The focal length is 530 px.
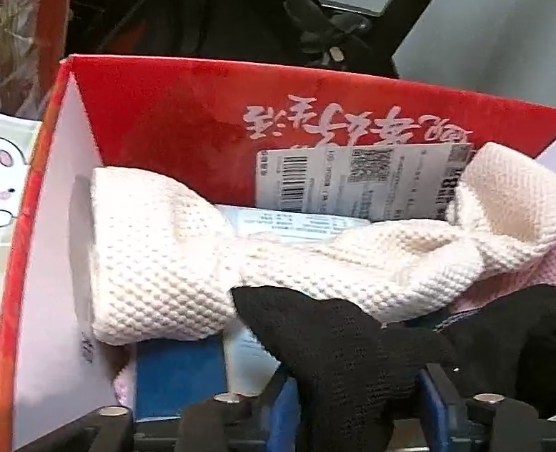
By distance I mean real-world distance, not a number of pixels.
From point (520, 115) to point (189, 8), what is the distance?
793mm

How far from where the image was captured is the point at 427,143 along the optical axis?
301mm

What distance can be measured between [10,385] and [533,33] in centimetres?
115.7

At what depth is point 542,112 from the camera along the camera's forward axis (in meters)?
0.298

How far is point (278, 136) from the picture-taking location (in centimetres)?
28.3

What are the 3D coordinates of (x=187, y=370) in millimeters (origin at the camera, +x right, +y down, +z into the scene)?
(-38, 58, 212)

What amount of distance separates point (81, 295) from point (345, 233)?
13.2cm

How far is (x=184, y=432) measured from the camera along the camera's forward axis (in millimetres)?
89

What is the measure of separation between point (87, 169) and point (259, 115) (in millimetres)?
91

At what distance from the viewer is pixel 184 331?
20.9 cm

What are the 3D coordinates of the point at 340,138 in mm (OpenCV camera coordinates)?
(34, -48, 290)

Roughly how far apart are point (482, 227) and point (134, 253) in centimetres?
18.6

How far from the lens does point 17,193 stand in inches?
13.45

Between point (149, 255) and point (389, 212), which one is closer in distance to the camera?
point (149, 255)

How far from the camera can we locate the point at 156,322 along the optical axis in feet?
0.635

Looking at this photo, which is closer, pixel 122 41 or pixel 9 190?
pixel 9 190

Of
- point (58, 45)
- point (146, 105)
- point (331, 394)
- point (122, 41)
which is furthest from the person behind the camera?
point (122, 41)

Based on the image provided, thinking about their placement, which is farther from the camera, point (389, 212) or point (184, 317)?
point (389, 212)

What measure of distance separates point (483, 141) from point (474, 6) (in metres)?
0.981

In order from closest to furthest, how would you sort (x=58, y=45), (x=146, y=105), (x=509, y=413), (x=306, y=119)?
1. (x=509, y=413)
2. (x=146, y=105)
3. (x=306, y=119)
4. (x=58, y=45)

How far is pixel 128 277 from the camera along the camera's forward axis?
0.185 metres

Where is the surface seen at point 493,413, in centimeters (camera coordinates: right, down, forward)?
(4.1, 3.7, 9.4)

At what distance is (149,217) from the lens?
7.90 inches
